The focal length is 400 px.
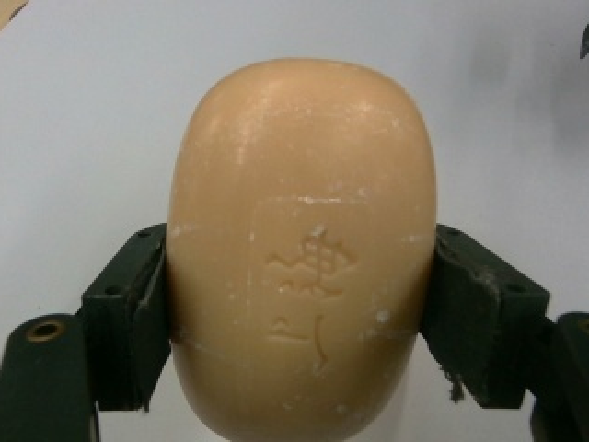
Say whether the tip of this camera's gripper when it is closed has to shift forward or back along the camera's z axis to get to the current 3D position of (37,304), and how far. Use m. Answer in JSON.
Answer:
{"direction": "forward", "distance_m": 0.090}

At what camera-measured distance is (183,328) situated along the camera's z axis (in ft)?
0.271

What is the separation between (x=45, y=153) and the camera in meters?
0.252

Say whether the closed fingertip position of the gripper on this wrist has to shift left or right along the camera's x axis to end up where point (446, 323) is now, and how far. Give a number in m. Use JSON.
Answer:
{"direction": "right", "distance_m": 0.031}

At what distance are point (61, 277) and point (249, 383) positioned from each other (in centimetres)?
18.1

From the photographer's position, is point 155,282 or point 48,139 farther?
point 48,139

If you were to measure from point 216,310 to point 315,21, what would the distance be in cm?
31.9

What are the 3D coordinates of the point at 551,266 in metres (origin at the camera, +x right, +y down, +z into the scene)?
(0.144, 0.026, 0.237)

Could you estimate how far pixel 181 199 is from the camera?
0.258ft

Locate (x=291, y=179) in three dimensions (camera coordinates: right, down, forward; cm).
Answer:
(-0.1, -0.7, 7.2)

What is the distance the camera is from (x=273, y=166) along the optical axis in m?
0.072

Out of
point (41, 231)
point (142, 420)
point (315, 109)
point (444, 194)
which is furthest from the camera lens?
point (444, 194)

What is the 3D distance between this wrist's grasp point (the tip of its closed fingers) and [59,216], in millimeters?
184

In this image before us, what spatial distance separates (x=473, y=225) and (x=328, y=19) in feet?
0.685

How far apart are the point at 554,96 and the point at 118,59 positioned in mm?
326

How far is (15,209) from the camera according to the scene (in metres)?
0.230

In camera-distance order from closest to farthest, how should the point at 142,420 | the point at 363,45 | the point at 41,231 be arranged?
the point at 142,420 < the point at 41,231 < the point at 363,45

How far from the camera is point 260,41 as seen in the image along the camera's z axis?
0.319 m

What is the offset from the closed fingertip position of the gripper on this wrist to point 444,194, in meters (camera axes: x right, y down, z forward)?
(0.093, -0.024, 0.143)

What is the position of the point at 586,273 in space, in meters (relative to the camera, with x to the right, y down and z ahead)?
(0.163, 0.029, 0.237)

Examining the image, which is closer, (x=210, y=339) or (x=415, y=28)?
(x=210, y=339)

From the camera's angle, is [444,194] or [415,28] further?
[415,28]

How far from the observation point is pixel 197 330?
0.262 ft

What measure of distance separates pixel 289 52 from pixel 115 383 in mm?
297

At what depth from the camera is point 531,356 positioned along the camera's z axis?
7.2cm

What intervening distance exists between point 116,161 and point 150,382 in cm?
21.2

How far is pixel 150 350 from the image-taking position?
0.074 m
